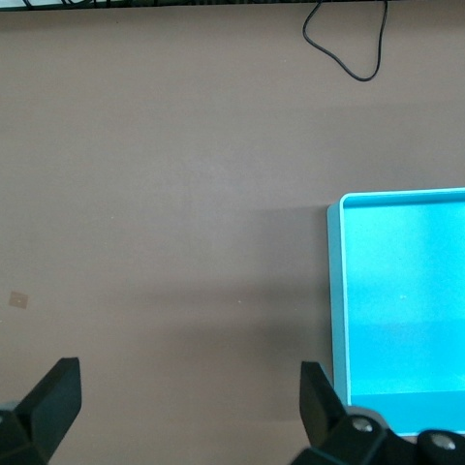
1. Under 800mm from my fingertips to the turquoise bin at x=338, y=292? Write 1 for yes and 0 for no.
1
